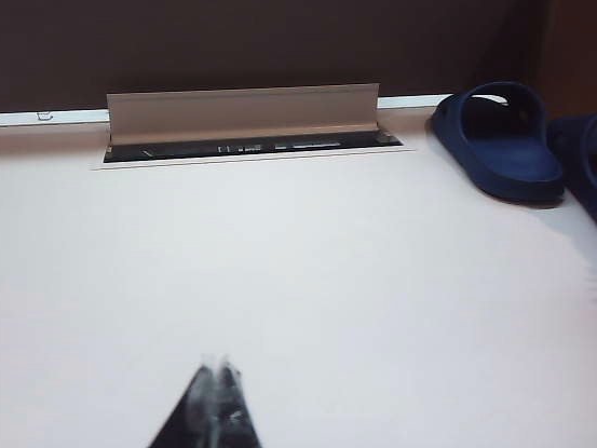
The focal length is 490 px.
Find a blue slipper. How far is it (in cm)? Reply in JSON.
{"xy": [494, 139], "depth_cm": 55.5}
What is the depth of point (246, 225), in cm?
44.9
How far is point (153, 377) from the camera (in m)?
0.300
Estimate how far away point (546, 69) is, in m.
0.636
